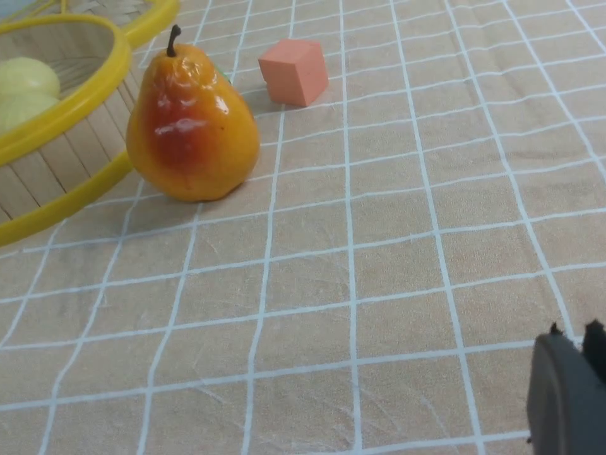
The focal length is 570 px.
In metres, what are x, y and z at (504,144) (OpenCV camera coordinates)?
(0.127, -0.053, 0.355)

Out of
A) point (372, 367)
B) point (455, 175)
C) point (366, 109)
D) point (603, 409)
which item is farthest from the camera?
point (366, 109)

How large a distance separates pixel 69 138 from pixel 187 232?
0.327 ft

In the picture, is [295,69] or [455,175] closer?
[455,175]

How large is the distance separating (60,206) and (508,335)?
30.2cm

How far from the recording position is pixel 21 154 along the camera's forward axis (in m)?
0.367

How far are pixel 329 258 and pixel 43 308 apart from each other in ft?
0.558

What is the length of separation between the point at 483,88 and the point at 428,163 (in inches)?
3.63

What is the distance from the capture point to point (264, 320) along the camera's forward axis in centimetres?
29.7

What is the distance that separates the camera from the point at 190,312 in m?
0.314

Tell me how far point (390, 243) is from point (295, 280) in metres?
0.056

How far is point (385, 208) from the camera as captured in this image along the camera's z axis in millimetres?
338

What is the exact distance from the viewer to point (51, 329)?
332mm

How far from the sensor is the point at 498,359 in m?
0.247

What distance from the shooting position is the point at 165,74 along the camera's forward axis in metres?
0.333

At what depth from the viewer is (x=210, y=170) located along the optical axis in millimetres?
353

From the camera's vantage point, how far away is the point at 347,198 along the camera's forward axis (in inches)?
13.88

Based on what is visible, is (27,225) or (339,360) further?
(27,225)

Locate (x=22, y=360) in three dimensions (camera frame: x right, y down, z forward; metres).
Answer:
(-0.149, 0.071, 0.319)

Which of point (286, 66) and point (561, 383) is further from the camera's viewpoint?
point (286, 66)

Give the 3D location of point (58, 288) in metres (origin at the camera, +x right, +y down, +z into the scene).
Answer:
(-0.146, 0.037, 0.357)

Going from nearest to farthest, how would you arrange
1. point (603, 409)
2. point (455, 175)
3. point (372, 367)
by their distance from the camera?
point (603, 409) < point (372, 367) < point (455, 175)
